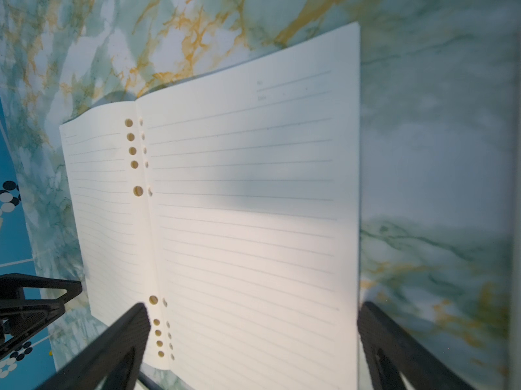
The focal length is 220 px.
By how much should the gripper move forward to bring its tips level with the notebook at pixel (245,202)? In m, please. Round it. Close to 0.04 metres.
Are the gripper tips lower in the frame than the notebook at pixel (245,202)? Yes.
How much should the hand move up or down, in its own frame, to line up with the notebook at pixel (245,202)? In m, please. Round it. Shift 0.03 metres up.
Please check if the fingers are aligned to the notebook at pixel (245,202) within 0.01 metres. No
